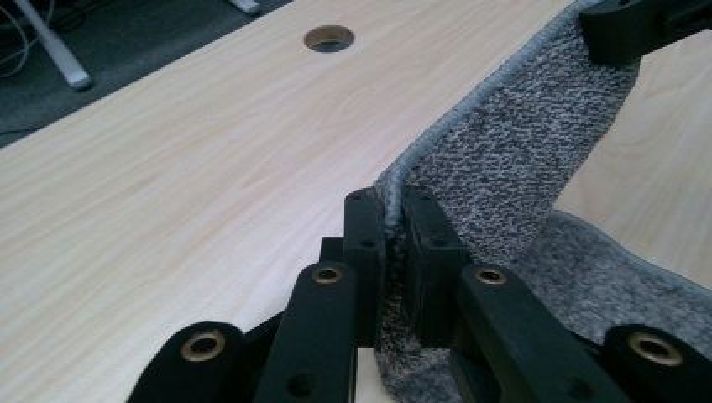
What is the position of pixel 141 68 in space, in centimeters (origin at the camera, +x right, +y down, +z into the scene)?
(-84.8, -53.0, 143.1)

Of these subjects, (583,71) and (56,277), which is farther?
(56,277)

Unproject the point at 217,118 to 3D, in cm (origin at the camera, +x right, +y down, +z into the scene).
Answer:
(-11.2, -6.8, 29.5)

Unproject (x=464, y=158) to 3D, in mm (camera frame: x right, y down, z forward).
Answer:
(33, -13, 111)

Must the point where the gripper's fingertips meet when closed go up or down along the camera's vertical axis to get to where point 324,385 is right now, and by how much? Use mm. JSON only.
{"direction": "down", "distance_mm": 17}

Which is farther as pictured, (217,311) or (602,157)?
(602,157)

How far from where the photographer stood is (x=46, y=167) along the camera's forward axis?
26.8cm

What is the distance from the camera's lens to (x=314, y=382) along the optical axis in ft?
0.163

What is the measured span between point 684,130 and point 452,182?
0.278 m

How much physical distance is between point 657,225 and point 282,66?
31.2 centimetres

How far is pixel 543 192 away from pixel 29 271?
285mm

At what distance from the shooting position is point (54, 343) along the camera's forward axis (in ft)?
0.635

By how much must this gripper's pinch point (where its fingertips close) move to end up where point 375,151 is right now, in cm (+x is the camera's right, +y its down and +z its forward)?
(0.4, -4.4, 15.5)

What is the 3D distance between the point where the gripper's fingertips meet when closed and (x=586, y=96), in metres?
0.084

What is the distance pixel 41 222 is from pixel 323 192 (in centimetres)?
18.7

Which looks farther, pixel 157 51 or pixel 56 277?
pixel 157 51

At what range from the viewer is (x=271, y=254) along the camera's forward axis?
0.727ft

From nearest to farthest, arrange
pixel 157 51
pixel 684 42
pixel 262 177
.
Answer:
1. pixel 262 177
2. pixel 684 42
3. pixel 157 51

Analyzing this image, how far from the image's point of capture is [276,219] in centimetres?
23.7

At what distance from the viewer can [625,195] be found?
24.1 cm

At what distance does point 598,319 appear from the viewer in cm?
18.6

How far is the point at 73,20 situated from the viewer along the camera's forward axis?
1655 mm

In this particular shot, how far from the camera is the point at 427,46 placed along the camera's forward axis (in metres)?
0.348

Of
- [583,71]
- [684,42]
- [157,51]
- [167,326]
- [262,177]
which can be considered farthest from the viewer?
[157,51]

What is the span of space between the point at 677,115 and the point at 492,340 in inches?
13.34

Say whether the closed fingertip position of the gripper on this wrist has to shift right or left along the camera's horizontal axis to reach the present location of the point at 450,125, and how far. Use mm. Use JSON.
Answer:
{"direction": "right", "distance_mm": 18}
